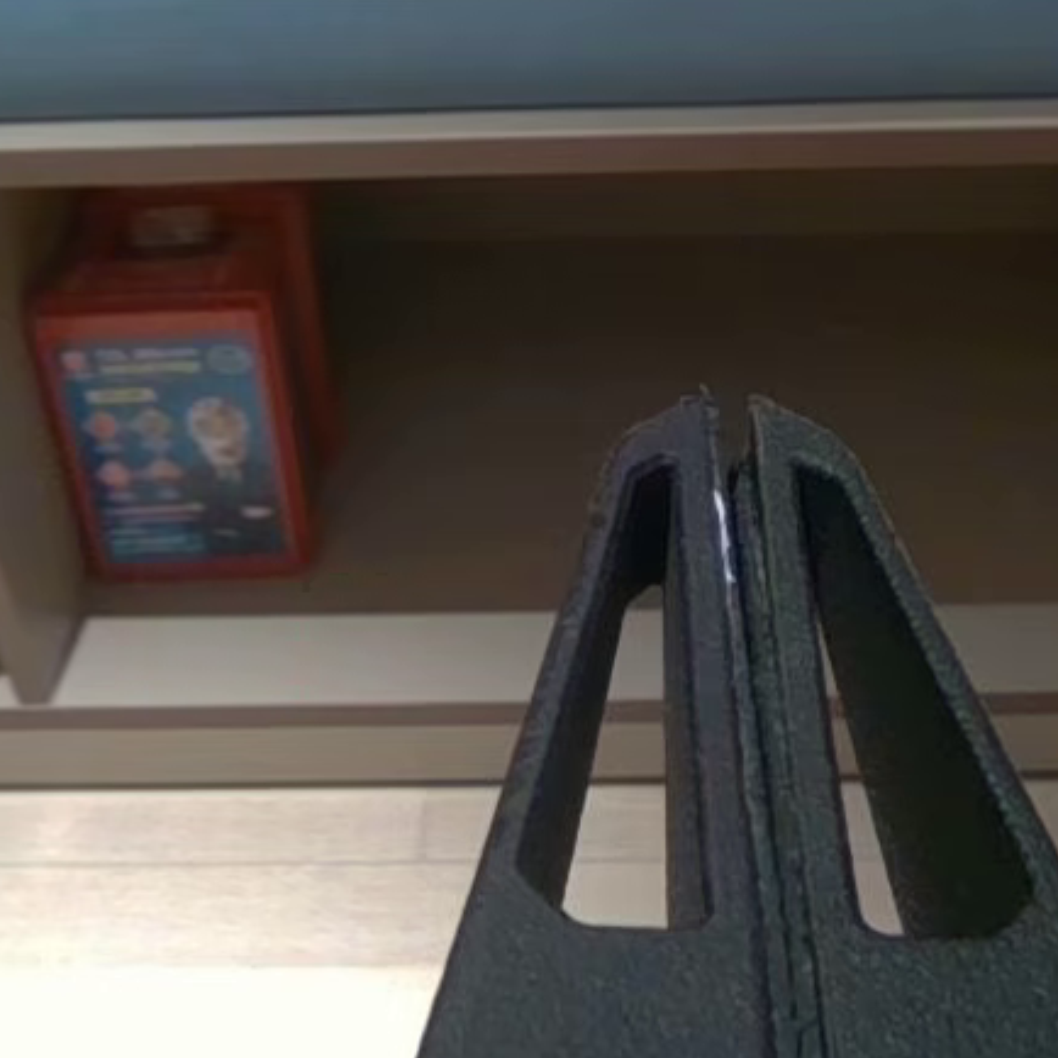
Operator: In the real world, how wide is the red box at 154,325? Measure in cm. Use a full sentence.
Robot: The true width of the red box at 154,325 is 14.1 cm.
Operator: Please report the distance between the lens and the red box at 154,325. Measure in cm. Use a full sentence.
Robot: The distance between the camera and the red box at 154,325 comes out to 87.0 cm.
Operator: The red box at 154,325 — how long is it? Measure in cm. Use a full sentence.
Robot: The physical length of the red box at 154,325 comes to roughly 19.9 cm.
